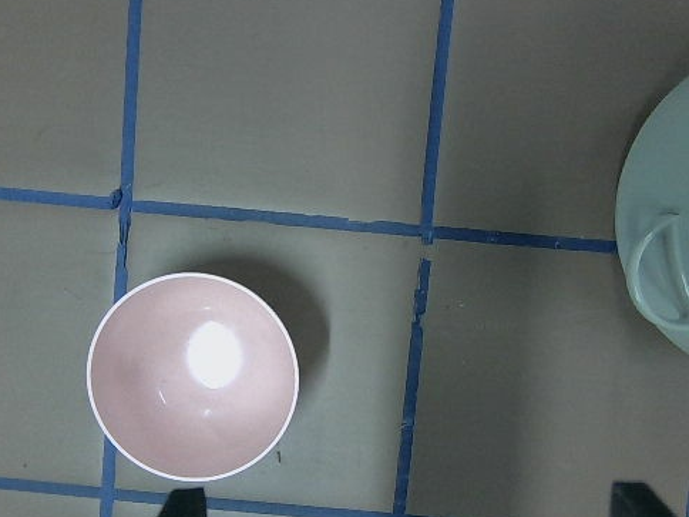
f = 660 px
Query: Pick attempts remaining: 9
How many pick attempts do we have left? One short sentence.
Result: There are 9 pick attempts remaining.
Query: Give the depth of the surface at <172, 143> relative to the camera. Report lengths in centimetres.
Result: 52.1 cm.
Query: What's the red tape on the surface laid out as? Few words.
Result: The tape is blue, in a grid.
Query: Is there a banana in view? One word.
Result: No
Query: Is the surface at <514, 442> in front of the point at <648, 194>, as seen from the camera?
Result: No
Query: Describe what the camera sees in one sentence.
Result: An empty pink bowl sits on a grey surface marked with a blue tape grid, with a pale green rounded object partly in view at the right edge and dark gripper tips at the bottom.
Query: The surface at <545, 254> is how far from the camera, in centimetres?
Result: Somewhere near 52.0 cm.
